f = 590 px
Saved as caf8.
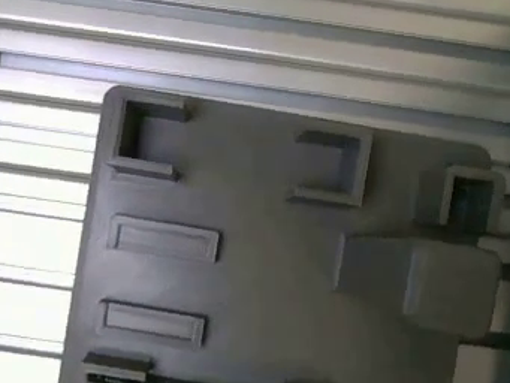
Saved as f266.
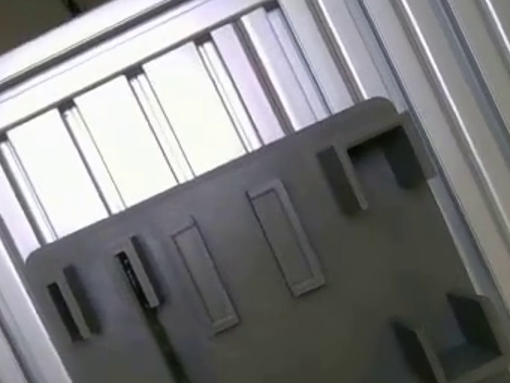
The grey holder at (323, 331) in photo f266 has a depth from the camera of 301 mm.
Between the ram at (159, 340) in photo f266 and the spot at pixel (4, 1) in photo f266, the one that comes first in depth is the ram at (159, 340) in photo f266.
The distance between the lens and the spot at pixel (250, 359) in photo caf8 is 320 mm.
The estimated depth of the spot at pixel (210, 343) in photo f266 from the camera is 296 mm.
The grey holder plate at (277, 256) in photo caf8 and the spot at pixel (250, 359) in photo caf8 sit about 59 mm from each other.
